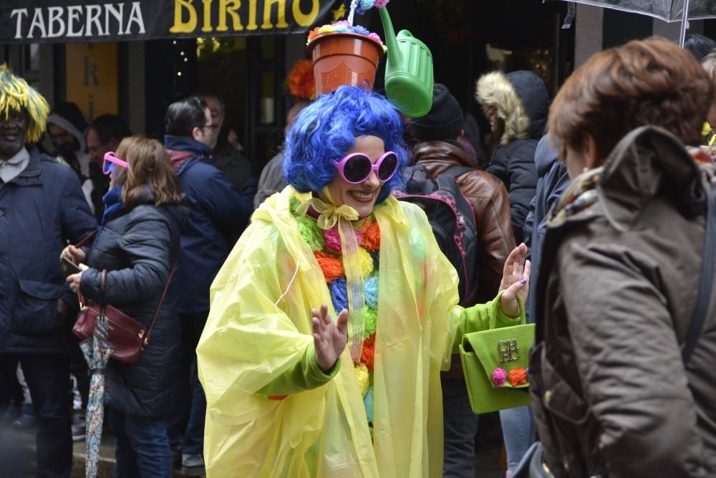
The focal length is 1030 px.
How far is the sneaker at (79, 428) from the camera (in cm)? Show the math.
Edge pixels: (78, 412), (78, 441)
True span parallel to the image plane ≈ 19.5 cm
Span in the image = 441 - 412 = 29 px
Depth = focal length · true span / span in the image = 1030 · 19.5 / 29 = 692.6 cm
